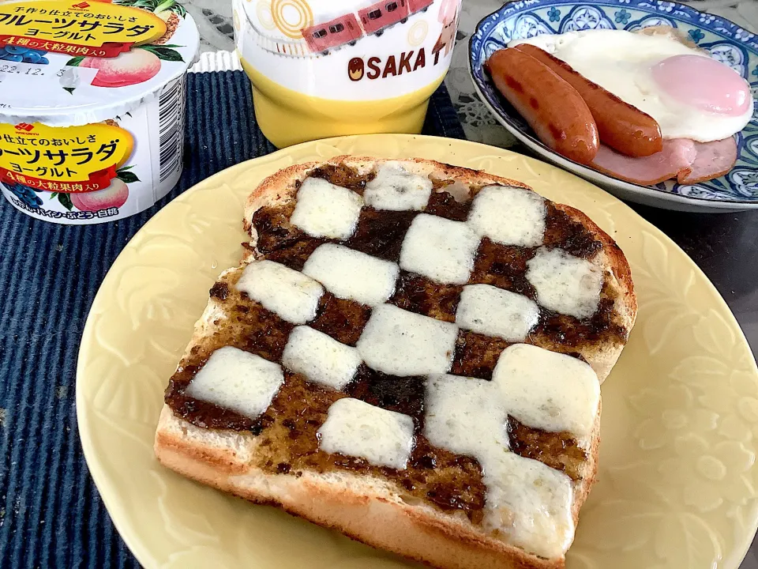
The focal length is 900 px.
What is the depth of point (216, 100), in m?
0.394
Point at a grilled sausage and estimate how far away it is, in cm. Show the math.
Position in the image: (606, 110)
Opposite edges: (519, 43), (658, 151)
Span in pixels = √((658 − 519)² + (151 − 43)²) = 176 px
Physical span ≈ 7.1 cm
Distance from the camera = focal length × physical span / span in pixels = 900 × 7.1 / 176 = 36.3 cm
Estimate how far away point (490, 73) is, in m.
0.394
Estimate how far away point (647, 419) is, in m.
0.282
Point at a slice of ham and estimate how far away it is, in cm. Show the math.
Position in the image: (671, 161)
Opposite edges: (594, 167), (736, 156)
Span in pixels = √((736 − 594)² + (167 − 156)²) = 142 px
Physical span ≈ 5.9 cm
Distance from the camera = focal length × physical span / span in pixels = 900 × 5.9 / 142 = 37.4 cm
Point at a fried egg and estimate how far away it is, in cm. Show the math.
Position in the image: (659, 79)
Opposite edges: (512, 41), (749, 117)
Span in pixels = √((749 − 512)² + (117 − 41)²) = 249 px
Physical span ≈ 11.2 cm
Distance from the camera = focal length × physical span / span in pixels = 900 × 11.2 / 249 = 40.5 cm
